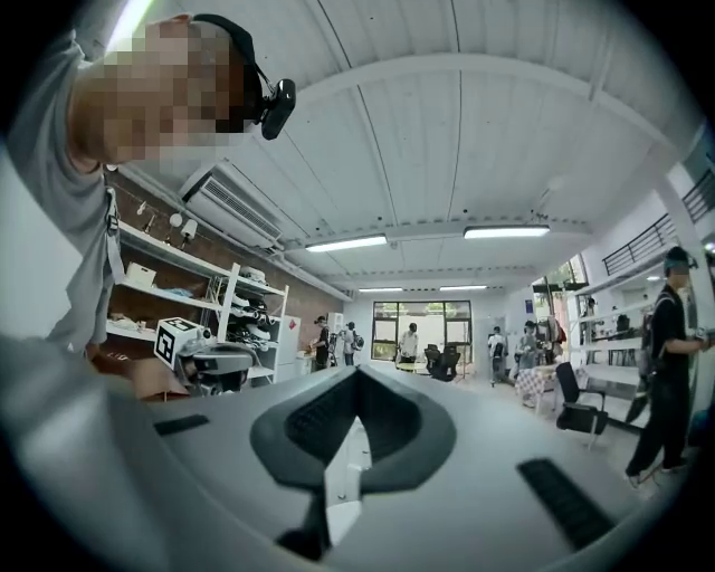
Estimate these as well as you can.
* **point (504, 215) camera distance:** 5 ft
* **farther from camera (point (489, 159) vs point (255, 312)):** point (255, 312)
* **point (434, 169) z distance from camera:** 4 ft
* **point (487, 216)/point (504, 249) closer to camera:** point (487, 216)
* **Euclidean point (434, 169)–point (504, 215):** 4 ft
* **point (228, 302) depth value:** 5 ft
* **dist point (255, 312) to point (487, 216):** 10 ft
